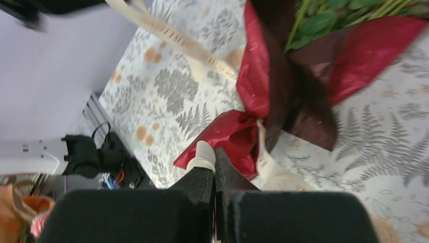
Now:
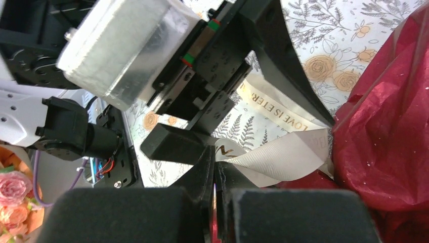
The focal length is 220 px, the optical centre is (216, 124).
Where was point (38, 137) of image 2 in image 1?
[67, 162]
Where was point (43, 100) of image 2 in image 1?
[62, 138]
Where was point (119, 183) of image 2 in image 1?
[132, 183]
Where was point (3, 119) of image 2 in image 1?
[42, 156]
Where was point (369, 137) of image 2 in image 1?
[251, 85]
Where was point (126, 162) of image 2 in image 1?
[133, 168]
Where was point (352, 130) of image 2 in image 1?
[244, 85]
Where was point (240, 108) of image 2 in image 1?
[197, 100]
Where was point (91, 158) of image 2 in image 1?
[105, 177]
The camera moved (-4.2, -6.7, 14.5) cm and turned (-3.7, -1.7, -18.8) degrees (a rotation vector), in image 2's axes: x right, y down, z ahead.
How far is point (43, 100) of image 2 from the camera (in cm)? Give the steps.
Same point in image 1: (62, 138)
Lens distortion: small
Without the rotation = (62, 138) rotated by (3.7, 1.7, 18.8) degrees = (77, 75)
Shift in x = 77 - 43 = 34 px
Pixels from centre = 77 - 216 = -139 px
Depth = (focal length * move right - pixels from centre * move ahead) / shift = (220 * (-4.2) - (-139) * 14.5) / 34 = (-924 - (-2015.5)) / 34 = 1091.5 / 34 = 32.1 cm
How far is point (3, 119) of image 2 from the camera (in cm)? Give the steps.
Same point in image 1: (42, 156)
Lens distortion: small
Without the rotation = (42, 156) rotated by (3.7, 1.7, 18.8) degrees = (53, 86)
Shift in x = 53 - 3 = 50 px
Pixels from centre = 53 - 216 = -163 px
Depth = (focal length * move right - pixels from centre * move ahead) / shift = (220 * (-4.2) - (-163) * 14.5) / 50 = (-924 - (-2363.5)) / 50 = 1439.5 / 50 = 28.8 cm
